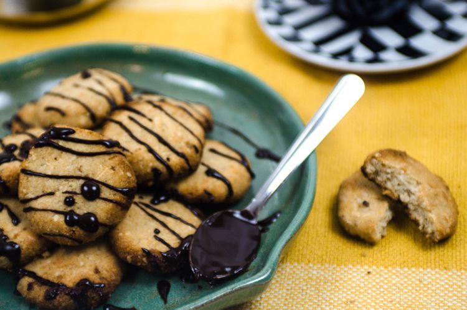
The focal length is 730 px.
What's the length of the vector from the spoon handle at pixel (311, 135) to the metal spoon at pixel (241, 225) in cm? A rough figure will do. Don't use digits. five centimetres
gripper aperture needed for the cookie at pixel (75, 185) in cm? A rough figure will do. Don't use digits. five centimetres
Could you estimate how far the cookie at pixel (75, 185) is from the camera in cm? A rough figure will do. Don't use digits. thirty-one centimetres
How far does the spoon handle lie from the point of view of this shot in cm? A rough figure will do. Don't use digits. thirty-four centimetres
